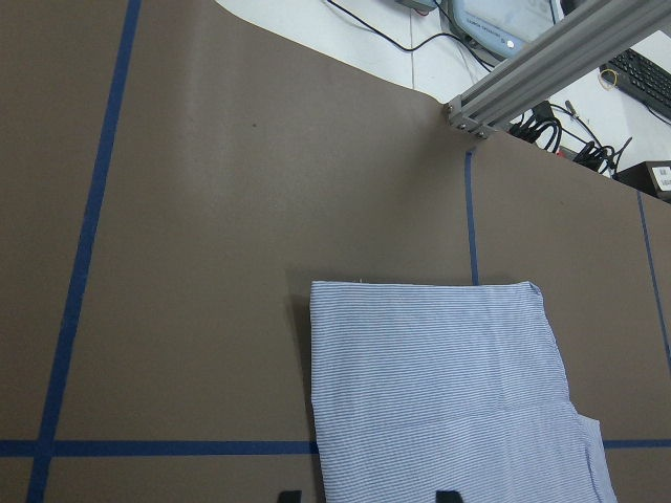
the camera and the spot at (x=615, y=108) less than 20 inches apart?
No
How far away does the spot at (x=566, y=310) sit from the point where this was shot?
25 inches
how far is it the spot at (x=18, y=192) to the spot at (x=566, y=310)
24 inches
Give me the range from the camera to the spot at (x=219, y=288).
16 inches
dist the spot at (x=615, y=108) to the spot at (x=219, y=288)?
42 inches
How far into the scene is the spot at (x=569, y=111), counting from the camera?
39 inches
